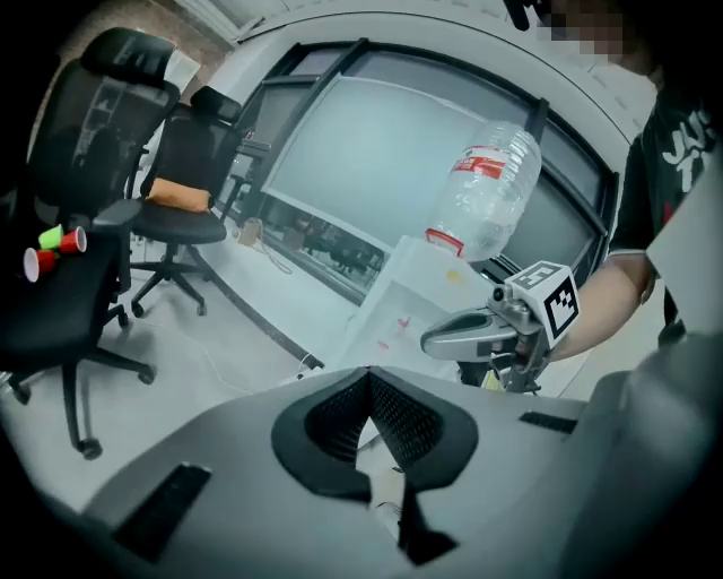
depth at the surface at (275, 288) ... 0.934 m.
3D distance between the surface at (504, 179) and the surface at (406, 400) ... 0.515 m.
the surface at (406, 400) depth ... 0.064 m.
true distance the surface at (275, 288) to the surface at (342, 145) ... 1.103 m.
